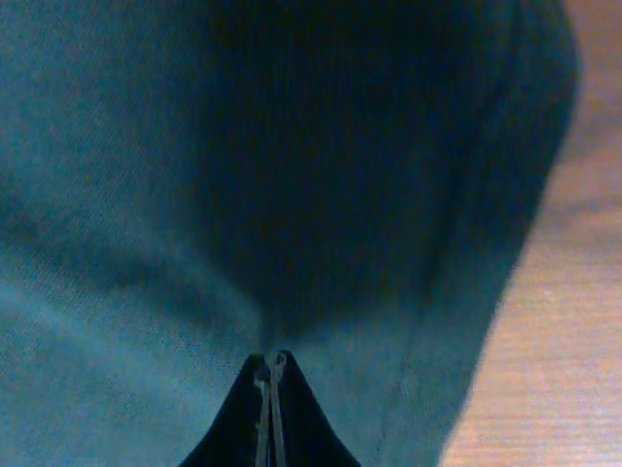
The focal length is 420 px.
1. What's the depth of the spot at pixel (412, 363) in this frame, in millimetres?
114mm
2. Estimate how far from the lens the spot at pixel (200, 395) is. (in millimetres)
114mm
3. closer one? the spot at pixel (68, 35) / the spot at pixel (263, 343)
the spot at pixel (68, 35)
4. Judge whether the spot at pixel (437, 183) lies more than 50mm away from the camera.
yep
5. From this vantage point, how far off is the spot at pixel (556, 114), in millimetres?
93mm
6. Depth of the spot at pixel (36, 184) from the viewer, in millimetres?
91mm
